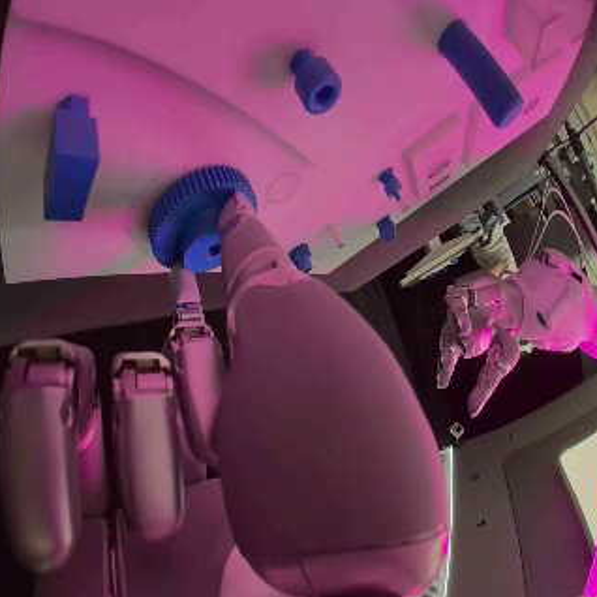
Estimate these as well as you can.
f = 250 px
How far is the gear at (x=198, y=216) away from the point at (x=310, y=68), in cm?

7.3 cm.

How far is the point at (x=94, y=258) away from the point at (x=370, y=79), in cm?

15.1 cm.

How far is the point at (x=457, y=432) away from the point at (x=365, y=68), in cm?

294.9 cm.

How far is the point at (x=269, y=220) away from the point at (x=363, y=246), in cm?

22.7 cm.

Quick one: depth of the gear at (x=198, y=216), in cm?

11.2 cm.

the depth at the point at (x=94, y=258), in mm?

107 mm.

